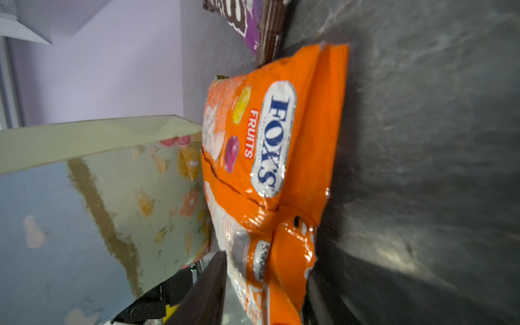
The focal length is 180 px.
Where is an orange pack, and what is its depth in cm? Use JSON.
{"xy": [273, 111], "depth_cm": 6.5}
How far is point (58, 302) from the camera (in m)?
0.128
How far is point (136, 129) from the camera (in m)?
0.212
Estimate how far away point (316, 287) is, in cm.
7.0
